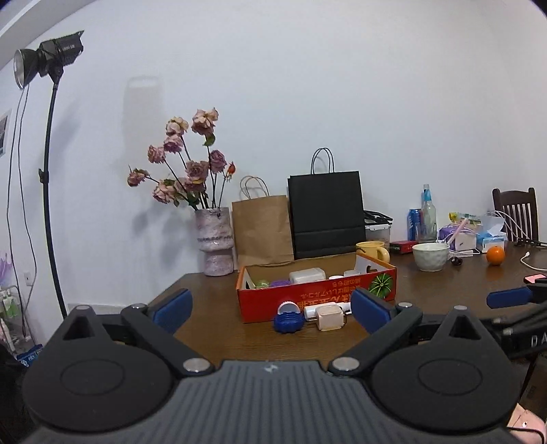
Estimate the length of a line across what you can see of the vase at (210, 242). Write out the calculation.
Physical size ≈ 12.4 cm
Edges: (198, 244), (232, 239)
Size in pixels = √((232 - 198)² + (244 - 239)²) = 34 px
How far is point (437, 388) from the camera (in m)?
0.042
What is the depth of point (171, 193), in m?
0.775
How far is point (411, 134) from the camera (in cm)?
94.6
